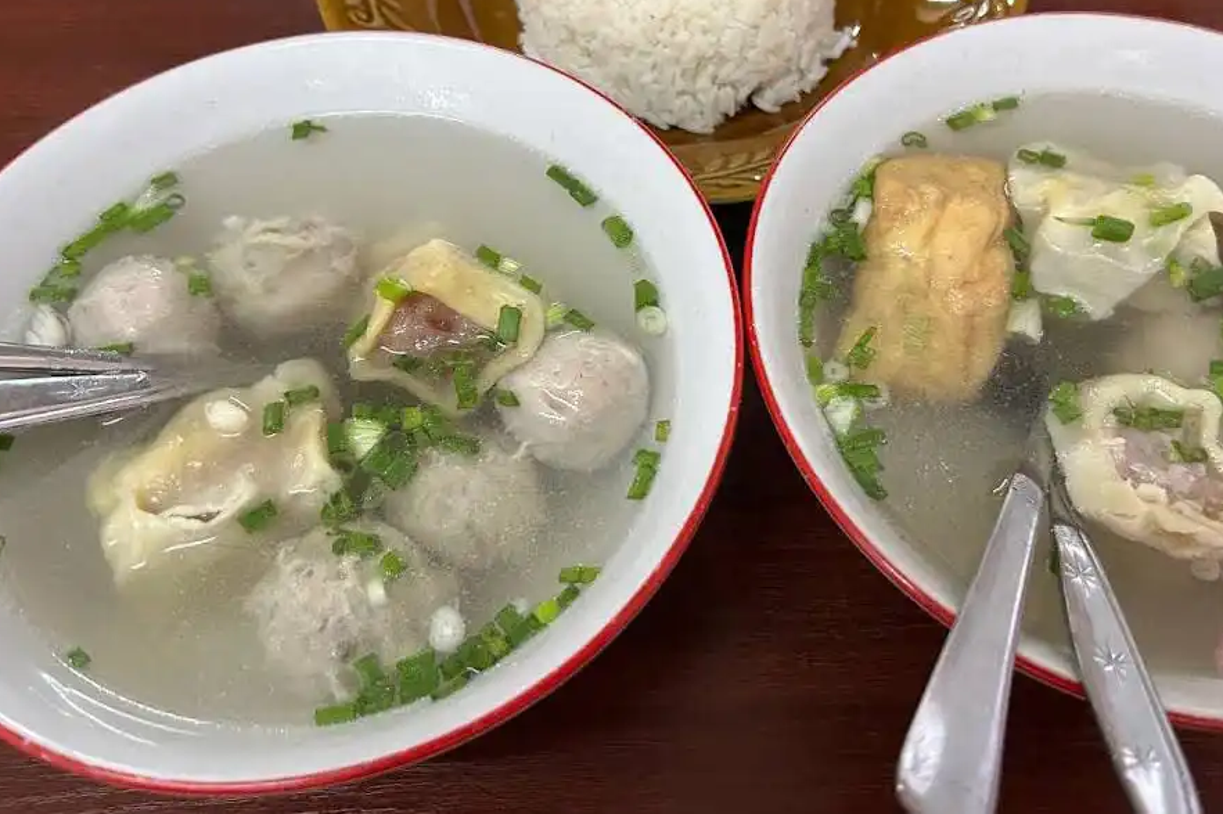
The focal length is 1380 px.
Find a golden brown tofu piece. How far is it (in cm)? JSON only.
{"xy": [934, 276], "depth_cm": 29.4}
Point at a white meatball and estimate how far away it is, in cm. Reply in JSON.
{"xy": [345, 607], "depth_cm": 25.6}
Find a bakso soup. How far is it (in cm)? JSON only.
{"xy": [341, 427], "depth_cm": 28.1}
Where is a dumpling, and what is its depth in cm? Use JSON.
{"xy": [218, 476], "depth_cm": 27.6}
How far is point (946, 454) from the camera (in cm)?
28.1
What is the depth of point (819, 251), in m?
0.293
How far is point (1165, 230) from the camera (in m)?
0.299
